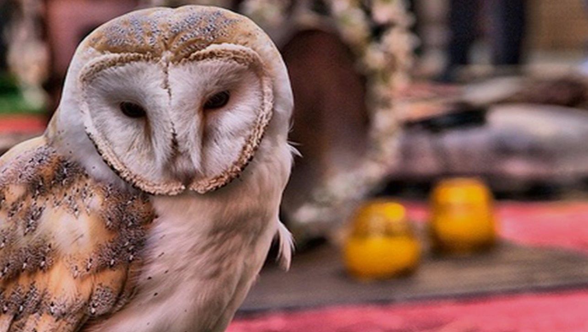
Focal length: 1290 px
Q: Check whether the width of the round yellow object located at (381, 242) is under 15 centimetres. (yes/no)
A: yes
